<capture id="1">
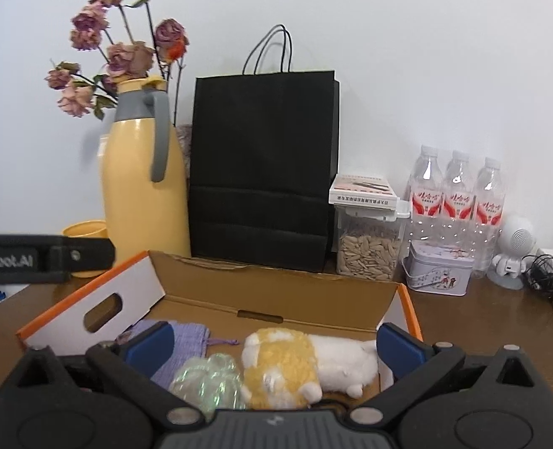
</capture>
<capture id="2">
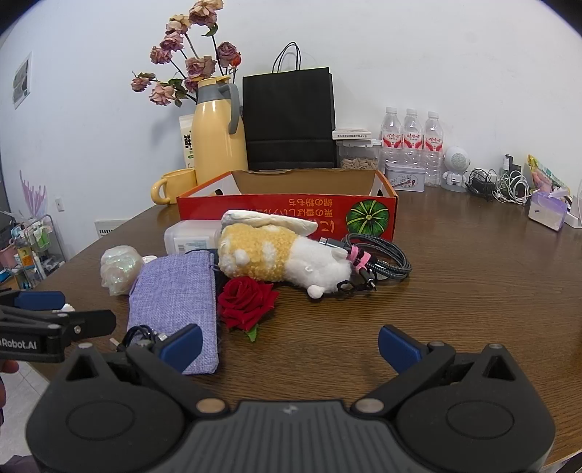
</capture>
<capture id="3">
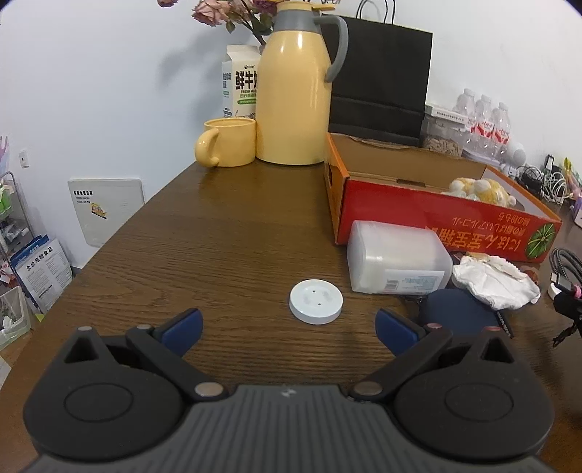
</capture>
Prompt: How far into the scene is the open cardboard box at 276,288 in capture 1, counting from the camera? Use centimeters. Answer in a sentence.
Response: The open cardboard box at 276,288 in capture 1 sits about 37.0cm away.

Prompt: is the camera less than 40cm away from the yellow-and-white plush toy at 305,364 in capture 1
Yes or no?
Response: yes

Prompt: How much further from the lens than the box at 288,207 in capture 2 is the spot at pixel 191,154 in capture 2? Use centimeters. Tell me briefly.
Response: Around 32.6cm, I think.

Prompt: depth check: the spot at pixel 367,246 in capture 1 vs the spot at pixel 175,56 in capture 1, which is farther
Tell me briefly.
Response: The spot at pixel 367,246 in capture 1.

